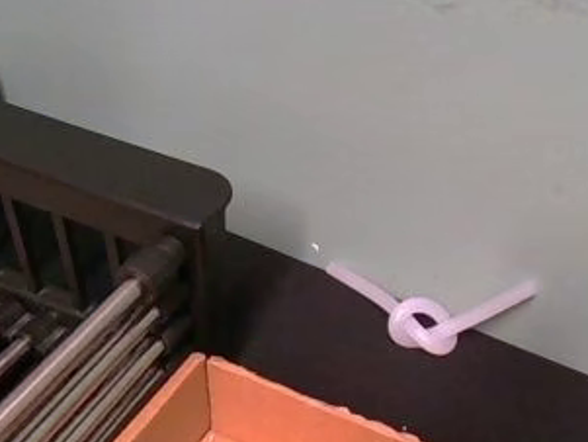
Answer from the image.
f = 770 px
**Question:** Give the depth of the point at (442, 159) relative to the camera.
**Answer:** 12.0 inches

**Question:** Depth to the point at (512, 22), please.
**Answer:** 10.3 inches

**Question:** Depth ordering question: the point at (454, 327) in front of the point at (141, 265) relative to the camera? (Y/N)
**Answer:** N

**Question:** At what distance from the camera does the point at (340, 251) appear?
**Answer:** 14.4 inches

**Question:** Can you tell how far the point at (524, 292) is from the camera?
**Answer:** 12.3 inches

